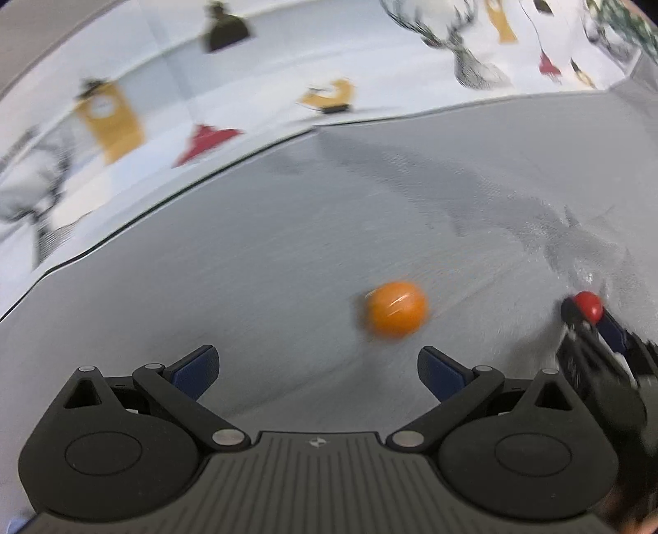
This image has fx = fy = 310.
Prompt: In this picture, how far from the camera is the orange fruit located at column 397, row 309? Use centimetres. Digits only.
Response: 19

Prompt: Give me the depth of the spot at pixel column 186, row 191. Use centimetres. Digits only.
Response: 26

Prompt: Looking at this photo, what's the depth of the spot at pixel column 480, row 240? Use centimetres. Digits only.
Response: 21

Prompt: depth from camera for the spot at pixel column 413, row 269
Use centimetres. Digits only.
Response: 21

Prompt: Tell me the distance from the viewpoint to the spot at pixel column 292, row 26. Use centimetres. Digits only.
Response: 26

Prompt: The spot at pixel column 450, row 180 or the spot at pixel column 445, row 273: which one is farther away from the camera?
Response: spot at pixel column 450, row 180

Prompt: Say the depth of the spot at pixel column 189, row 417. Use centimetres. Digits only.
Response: 7

